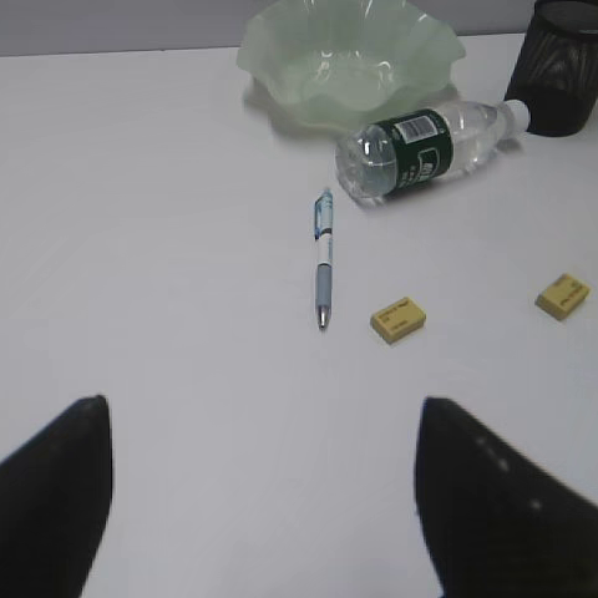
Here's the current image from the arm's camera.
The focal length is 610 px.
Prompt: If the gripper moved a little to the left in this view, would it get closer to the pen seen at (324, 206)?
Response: no

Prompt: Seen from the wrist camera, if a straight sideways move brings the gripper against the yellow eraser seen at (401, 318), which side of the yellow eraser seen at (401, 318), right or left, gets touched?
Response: left

